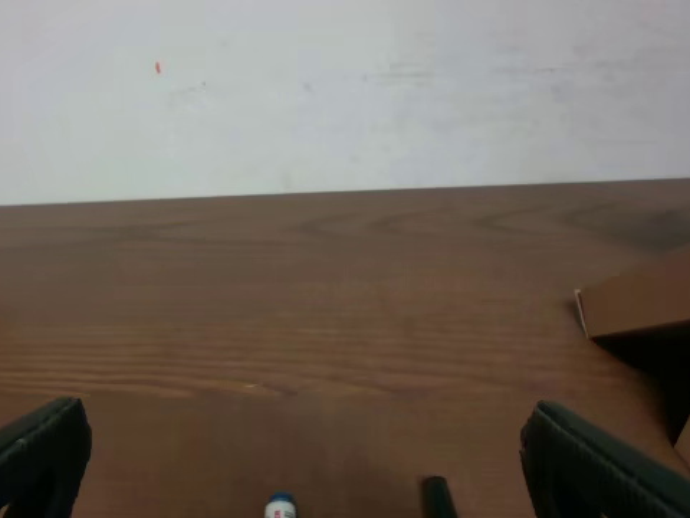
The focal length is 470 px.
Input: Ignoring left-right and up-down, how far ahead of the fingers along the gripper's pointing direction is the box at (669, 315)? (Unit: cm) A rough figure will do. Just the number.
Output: 15
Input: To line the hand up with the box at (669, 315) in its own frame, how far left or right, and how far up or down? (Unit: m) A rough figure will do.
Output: right: 0.21; down: 0.07
